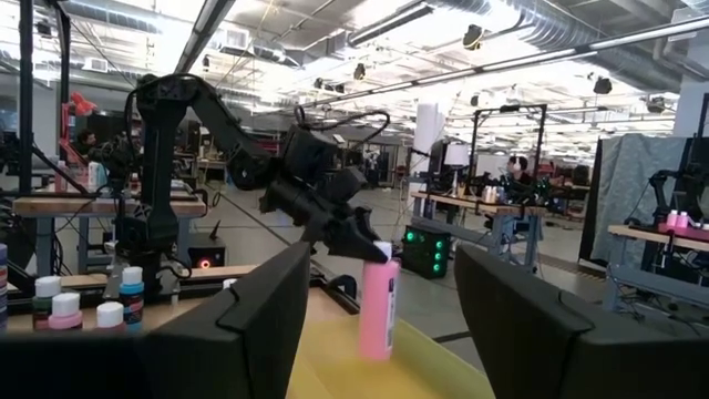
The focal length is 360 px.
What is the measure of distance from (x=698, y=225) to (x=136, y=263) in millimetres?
3083

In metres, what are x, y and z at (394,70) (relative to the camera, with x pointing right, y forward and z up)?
(0.661, 5.678, 2.000)

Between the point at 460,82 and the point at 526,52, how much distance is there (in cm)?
109.6

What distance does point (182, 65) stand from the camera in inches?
198.51

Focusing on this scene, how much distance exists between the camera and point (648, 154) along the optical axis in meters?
4.325

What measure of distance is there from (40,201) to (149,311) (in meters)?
1.415

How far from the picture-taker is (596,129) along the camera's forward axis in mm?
5317

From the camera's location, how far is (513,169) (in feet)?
11.651

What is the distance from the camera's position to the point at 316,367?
0.512 metres

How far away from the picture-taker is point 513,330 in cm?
7.5

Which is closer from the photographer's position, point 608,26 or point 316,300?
point 316,300

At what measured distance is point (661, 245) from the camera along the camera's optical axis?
8.259 feet

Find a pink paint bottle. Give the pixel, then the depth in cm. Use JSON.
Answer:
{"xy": [379, 305], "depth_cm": 50.2}

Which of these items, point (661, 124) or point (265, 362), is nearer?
point (265, 362)

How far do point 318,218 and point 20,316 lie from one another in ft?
1.729

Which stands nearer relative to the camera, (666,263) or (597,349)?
(597,349)

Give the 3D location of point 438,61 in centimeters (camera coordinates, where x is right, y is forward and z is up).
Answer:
(127.4, 537.2, 202.8)

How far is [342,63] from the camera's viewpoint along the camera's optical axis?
5.746m
